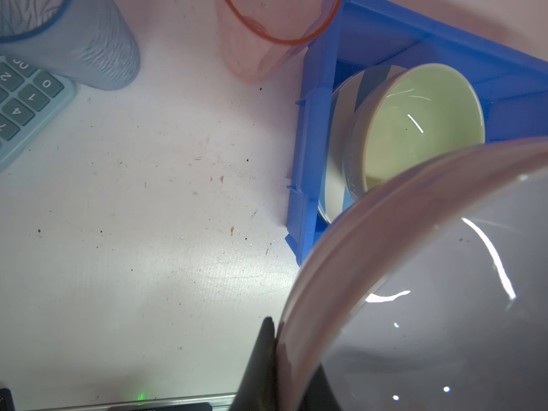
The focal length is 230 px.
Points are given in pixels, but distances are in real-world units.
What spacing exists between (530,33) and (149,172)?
0.622 metres

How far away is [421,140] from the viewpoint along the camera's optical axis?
26.8cm

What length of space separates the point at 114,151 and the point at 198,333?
0.781 ft

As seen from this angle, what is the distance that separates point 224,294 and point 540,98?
51.0 cm

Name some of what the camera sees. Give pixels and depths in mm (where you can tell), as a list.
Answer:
- grey-blue cup (59, 43): 127 mm
- pink cup (273, 32)

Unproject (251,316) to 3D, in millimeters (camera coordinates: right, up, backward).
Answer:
(-31, -149, -337)

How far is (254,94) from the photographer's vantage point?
0.899 feet

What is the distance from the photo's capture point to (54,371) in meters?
0.285

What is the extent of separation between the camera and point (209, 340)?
1.075 ft

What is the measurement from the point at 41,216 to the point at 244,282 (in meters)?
0.231

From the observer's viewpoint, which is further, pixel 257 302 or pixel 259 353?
pixel 257 302

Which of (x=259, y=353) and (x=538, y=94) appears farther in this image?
(x=538, y=94)

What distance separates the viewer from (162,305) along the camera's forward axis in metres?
0.301

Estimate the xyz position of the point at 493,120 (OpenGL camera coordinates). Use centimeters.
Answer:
(35.9, 13.0, -35.8)

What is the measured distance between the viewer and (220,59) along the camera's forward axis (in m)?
0.258

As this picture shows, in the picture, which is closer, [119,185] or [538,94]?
[119,185]

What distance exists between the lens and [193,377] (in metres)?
0.333

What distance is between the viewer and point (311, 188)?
211 mm
